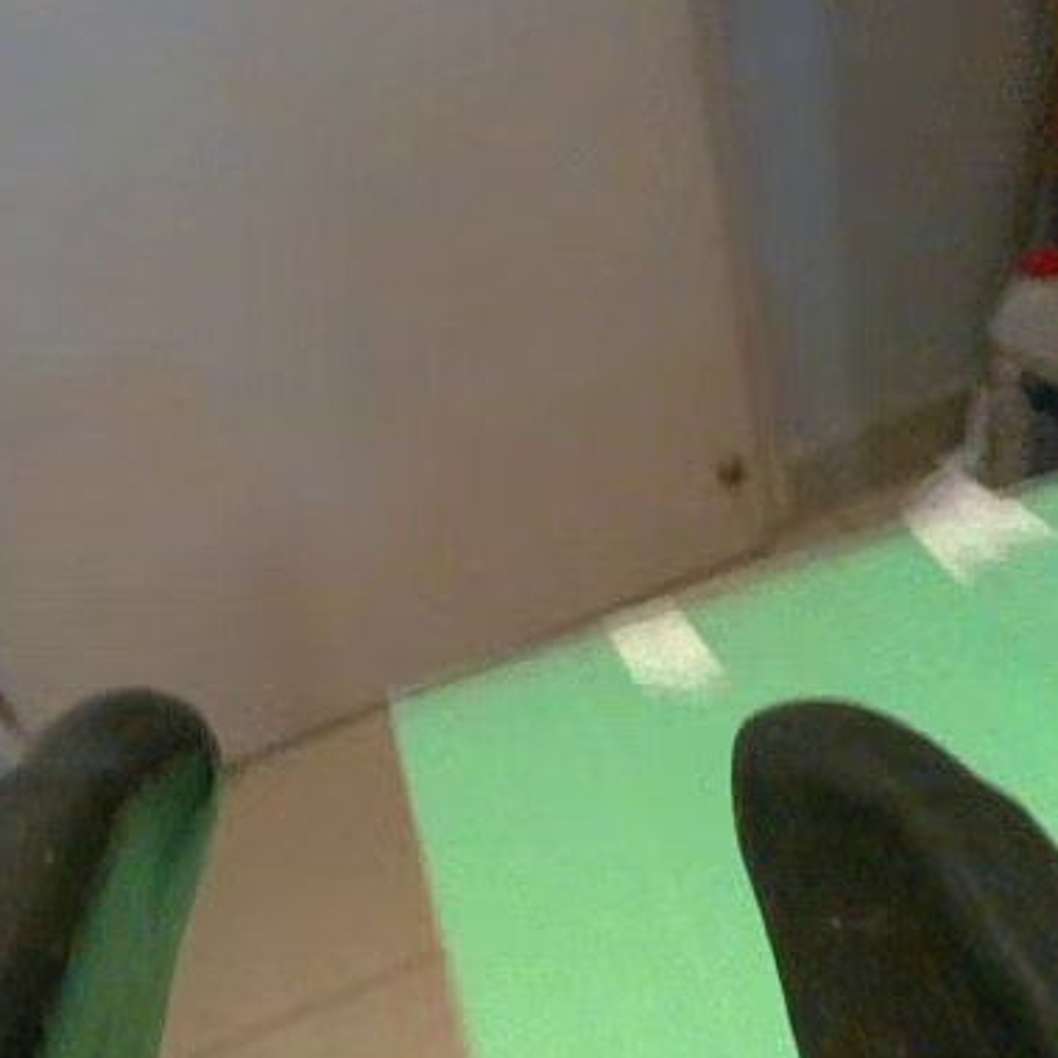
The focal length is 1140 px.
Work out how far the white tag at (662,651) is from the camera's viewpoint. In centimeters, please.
Roughly 48.8 cm from the viewpoint.
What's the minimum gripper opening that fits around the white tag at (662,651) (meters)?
Looks like 0.034 m.
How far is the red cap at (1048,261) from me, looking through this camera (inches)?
The red cap at (1048,261) sits about 40.2 in away.
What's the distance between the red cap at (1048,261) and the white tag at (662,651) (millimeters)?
It comes to 803 mm.
